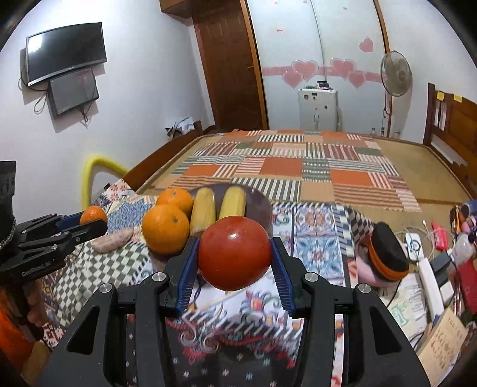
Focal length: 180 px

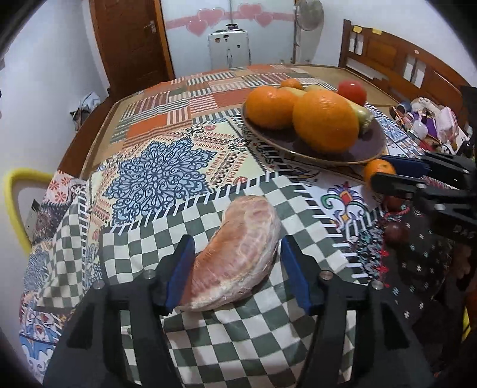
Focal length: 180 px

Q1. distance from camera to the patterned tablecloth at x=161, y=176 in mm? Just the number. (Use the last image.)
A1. 188

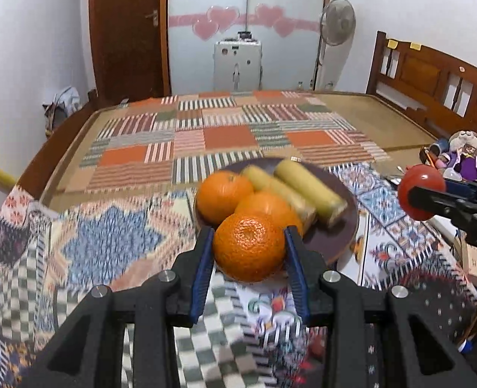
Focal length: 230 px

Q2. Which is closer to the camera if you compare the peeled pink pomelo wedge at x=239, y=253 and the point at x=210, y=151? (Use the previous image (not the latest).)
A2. peeled pink pomelo wedge at x=239, y=253

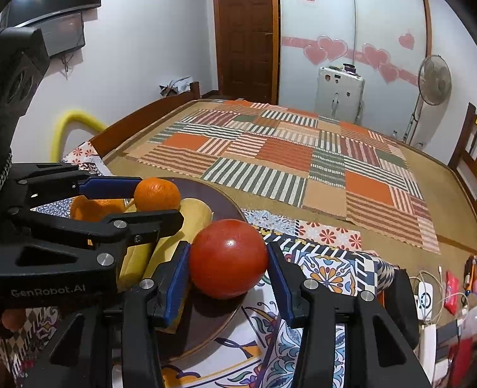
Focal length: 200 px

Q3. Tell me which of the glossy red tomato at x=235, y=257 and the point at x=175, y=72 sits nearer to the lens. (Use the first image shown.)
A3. glossy red tomato at x=235, y=257

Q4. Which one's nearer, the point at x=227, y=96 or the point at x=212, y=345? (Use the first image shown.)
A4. point at x=212, y=345

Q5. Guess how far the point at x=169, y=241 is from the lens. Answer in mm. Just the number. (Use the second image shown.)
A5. 140

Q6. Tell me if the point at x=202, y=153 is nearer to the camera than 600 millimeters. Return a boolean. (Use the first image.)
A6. false

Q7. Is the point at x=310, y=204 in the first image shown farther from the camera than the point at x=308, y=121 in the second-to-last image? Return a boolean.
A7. false

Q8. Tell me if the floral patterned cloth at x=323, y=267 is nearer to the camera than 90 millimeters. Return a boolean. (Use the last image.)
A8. false

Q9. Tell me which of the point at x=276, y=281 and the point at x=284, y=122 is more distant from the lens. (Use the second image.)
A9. point at x=284, y=122

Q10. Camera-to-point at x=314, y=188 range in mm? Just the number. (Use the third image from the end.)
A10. 162

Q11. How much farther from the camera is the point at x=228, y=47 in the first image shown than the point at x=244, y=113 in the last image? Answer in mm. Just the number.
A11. 1034

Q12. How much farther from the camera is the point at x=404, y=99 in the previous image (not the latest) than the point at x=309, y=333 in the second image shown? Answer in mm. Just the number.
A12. 1058

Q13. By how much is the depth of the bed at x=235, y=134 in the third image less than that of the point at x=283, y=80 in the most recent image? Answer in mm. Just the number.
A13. 806

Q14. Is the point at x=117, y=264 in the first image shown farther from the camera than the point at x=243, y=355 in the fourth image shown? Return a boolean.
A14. true

